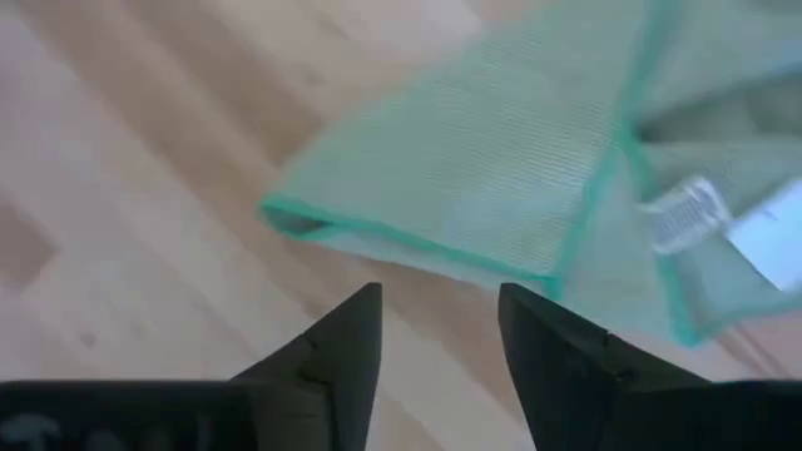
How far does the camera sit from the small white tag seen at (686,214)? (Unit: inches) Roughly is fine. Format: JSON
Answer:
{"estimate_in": 8}
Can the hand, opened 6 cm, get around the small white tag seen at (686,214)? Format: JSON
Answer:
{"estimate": true}
